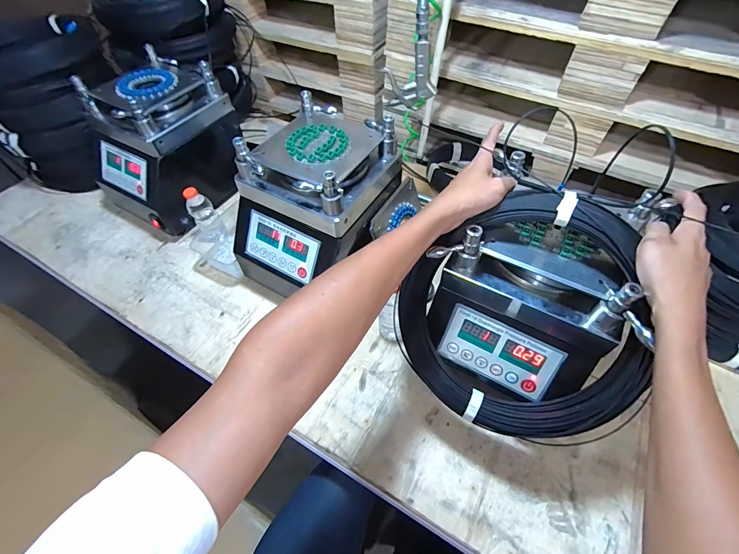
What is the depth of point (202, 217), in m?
0.74
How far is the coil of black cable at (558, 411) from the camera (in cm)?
42.7
